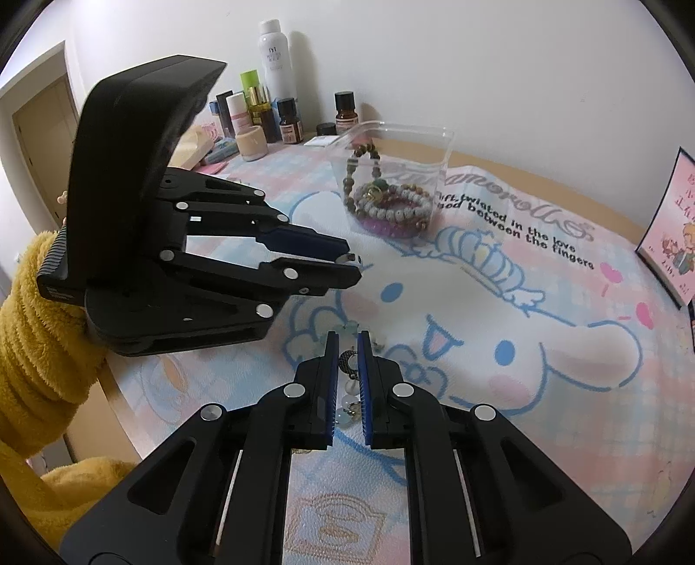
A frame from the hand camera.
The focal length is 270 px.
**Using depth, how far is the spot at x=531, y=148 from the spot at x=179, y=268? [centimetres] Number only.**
42.8

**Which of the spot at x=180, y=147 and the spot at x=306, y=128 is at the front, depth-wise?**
spot at x=180, y=147

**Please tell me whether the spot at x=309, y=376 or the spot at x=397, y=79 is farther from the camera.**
spot at x=397, y=79

